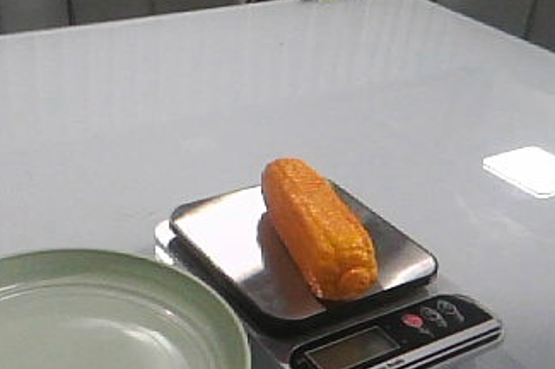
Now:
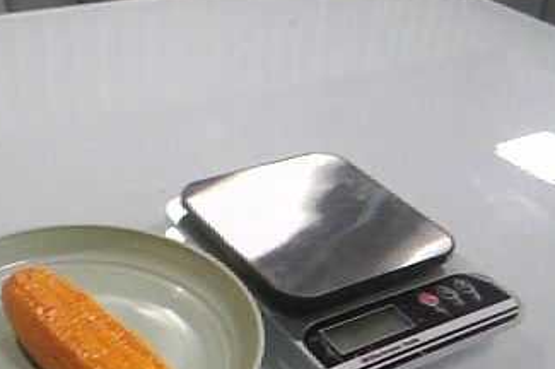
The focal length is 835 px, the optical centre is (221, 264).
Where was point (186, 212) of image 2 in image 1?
[175, 235]
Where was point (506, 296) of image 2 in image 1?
[488, 317]
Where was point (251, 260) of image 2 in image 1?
[238, 282]
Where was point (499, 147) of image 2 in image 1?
[486, 161]
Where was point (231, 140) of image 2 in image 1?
[220, 162]
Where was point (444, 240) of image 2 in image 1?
[428, 261]
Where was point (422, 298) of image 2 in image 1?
[406, 319]
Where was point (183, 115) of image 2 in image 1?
[172, 136]
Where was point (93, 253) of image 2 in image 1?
[82, 276]
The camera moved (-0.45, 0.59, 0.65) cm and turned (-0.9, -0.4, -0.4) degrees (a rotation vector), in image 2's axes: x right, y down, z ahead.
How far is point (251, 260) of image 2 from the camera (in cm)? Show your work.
In image 1: (238, 282)
Lens distortion: small
Corrected for the turn = (238, 282) rotated by (0.9, 0.4, 0.4) degrees = (244, 269)
Parallax in y = 269 - 260 = 9 px, too small to triangulate
Depth by eye: about 49.3 cm
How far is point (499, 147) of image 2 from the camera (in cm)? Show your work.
In image 1: (486, 161)
Lens distortion: small
Corrected for the turn = (486, 161) rotated by (0.9, 0.4, 0.4) degrees = (494, 149)
Parallax in x = 494 - 499 = -5 px, too small to triangulate
Depth by eye: about 72.4 cm
